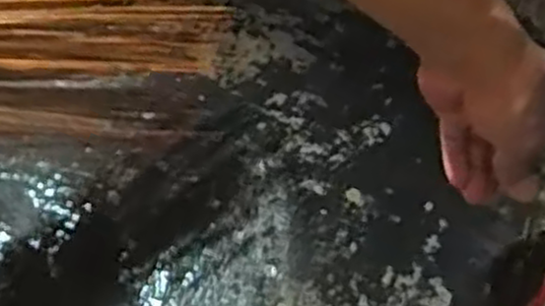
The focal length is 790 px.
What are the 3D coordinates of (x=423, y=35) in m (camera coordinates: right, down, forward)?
(0.080, -0.062, 0.419)

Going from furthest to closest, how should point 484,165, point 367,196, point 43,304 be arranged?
point 367,196
point 43,304
point 484,165

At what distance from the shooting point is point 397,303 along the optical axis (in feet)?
2.017

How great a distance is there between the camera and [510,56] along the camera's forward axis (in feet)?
1.372

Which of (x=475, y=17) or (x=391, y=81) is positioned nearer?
(x=475, y=17)

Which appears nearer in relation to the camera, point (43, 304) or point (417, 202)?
point (43, 304)

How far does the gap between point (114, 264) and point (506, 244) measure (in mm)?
316

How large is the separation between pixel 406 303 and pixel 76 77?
327 millimetres

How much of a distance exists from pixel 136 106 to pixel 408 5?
340mm

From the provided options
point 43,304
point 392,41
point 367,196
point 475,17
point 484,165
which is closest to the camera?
point 475,17

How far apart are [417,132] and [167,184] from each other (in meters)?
0.222

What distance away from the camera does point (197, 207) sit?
25.21 inches

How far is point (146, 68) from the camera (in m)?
0.687

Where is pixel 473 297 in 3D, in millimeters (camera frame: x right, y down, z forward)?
(158, 114, 623)

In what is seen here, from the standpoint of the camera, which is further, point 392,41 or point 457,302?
point 392,41

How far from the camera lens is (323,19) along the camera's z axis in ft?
2.425

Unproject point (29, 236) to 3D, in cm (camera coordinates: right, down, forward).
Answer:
(-19.4, 6.7, 62.1)

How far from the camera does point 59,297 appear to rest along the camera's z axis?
597mm

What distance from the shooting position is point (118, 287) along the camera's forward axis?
602mm

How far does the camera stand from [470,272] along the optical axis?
0.632m

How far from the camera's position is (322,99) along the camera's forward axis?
2.296ft

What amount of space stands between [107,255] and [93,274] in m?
0.019

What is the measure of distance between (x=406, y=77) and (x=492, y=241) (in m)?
0.167
